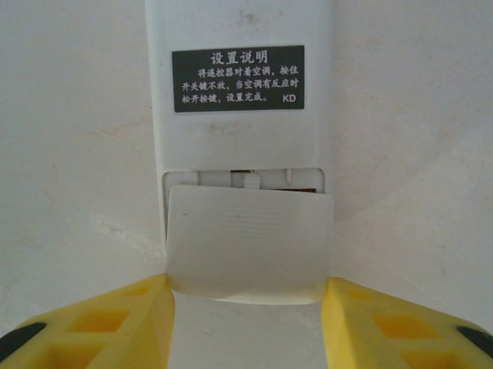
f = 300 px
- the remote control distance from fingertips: 4.6 cm
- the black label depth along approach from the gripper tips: 2.0 cm
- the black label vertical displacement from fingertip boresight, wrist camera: 6.1 cm up
